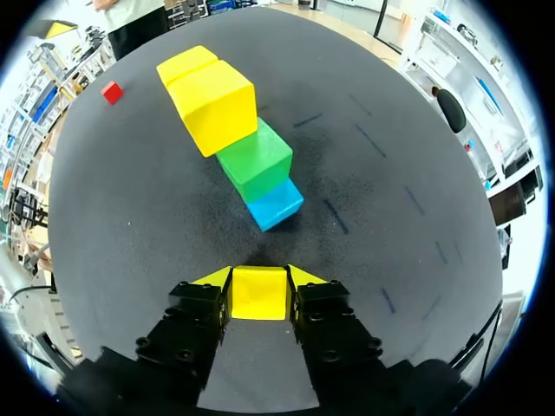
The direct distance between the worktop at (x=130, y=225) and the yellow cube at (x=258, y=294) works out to 131 millimeters.
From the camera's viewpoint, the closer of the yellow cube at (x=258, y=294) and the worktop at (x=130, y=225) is the yellow cube.
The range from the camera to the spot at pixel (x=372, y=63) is 204 millimeters.
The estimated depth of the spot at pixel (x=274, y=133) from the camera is 86 millimeters.
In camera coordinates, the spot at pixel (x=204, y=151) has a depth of 80 millimeters.
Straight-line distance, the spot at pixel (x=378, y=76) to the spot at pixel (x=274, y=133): 256 millimeters.
